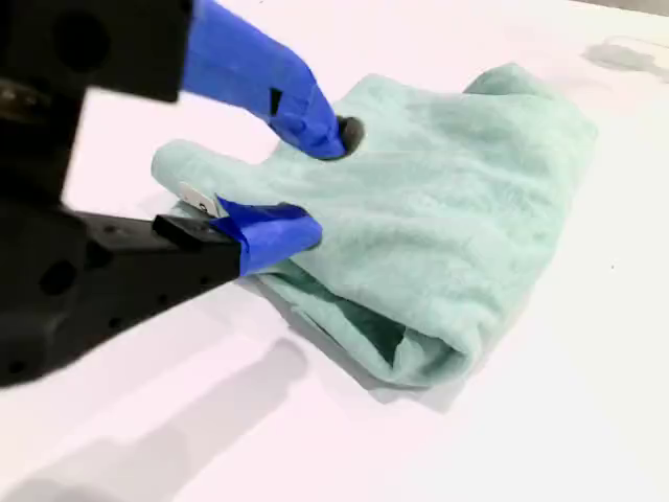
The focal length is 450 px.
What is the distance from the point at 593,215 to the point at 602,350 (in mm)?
78

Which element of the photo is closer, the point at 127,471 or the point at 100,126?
the point at 127,471

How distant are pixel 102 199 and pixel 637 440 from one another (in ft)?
0.744

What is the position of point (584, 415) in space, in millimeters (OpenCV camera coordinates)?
(63, 53, 128)

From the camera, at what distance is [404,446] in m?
0.121

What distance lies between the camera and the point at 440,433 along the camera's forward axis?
0.409 ft

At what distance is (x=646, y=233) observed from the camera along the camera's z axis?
19.1 cm

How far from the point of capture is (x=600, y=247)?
18.5cm

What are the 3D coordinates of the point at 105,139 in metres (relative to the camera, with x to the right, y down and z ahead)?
(-0.141, -0.063, 0.255)

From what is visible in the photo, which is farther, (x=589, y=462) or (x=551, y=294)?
(x=551, y=294)

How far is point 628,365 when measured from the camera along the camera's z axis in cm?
14.2

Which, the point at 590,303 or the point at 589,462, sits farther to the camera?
the point at 590,303

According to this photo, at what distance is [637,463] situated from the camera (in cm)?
11.8

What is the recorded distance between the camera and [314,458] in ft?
0.389

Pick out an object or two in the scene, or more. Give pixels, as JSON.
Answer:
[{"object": "tshirt", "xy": [461, 208]}]

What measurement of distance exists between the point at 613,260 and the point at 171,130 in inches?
9.39

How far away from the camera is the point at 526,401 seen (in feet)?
0.430

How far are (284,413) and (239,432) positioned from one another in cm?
1.3
